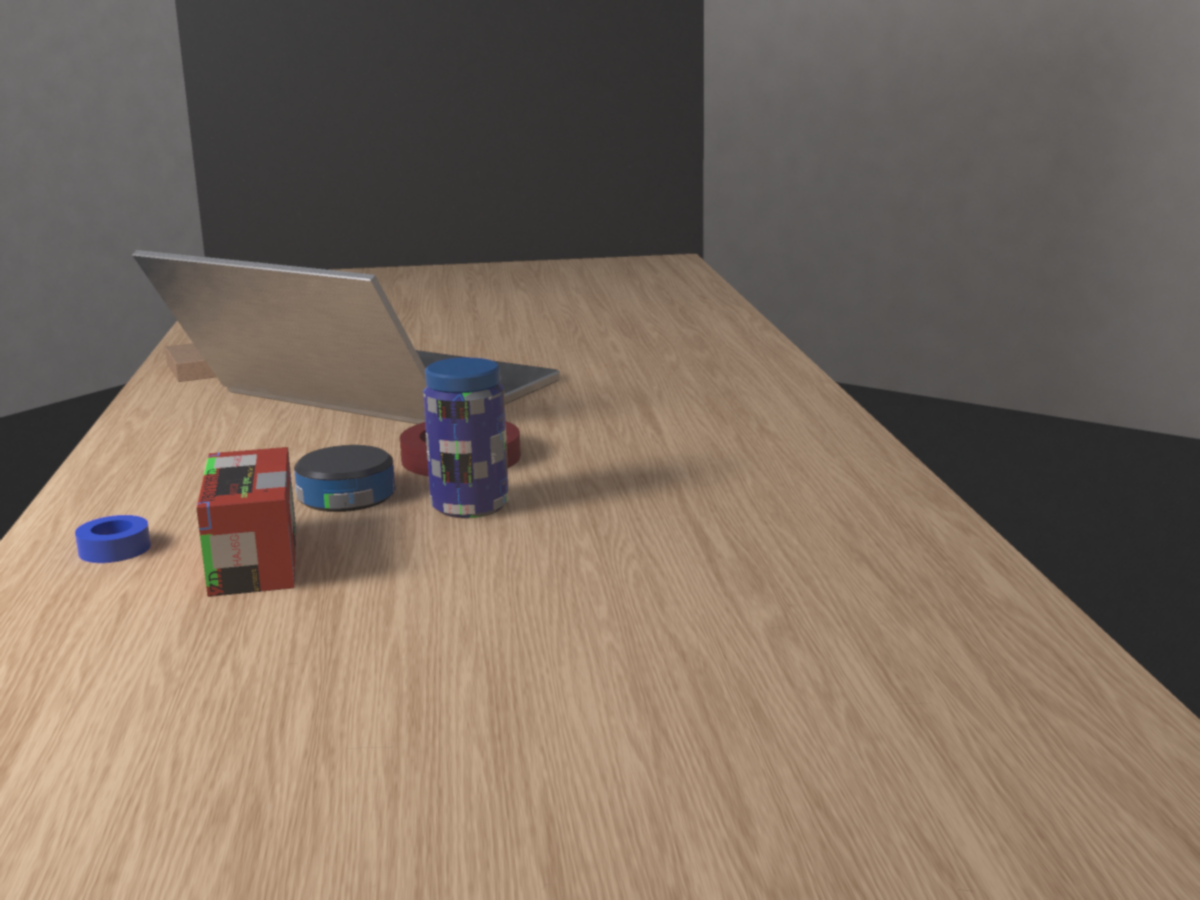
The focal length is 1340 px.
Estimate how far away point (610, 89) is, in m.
2.158
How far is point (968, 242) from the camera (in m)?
4.317
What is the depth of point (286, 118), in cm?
211.3
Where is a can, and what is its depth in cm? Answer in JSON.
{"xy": [344, 478], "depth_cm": 112.5}
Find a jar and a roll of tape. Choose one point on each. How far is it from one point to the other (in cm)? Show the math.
Jar: at (466, 437), depth ≈ 108.9 cm
Roll of tape: at (113, 539), depth ≈ 103.9 cm
Offset across the image ≈ 28.0 cm
Depth offset = 108.9 - 103.9 = 5.0 cm
Total distance = √(offset across the image² + depth offset²) = √(28.0² + 5.0²) = 28.4 cm
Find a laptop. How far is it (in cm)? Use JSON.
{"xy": [306, 335], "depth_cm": 133.6}
